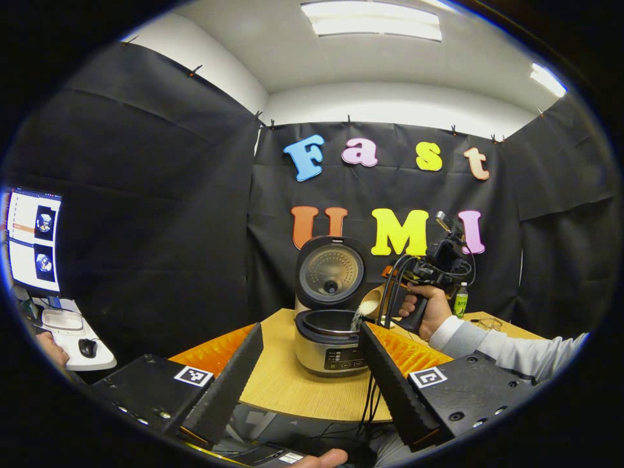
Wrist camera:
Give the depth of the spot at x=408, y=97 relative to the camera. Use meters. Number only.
1.53

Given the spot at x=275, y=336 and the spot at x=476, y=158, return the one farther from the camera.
spot at x=476, y=158

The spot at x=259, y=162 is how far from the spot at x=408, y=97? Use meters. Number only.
1.73

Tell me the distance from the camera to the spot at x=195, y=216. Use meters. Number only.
0.93

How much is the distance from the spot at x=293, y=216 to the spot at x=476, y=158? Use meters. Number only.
1.38

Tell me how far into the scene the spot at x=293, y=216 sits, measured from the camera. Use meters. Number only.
1.27

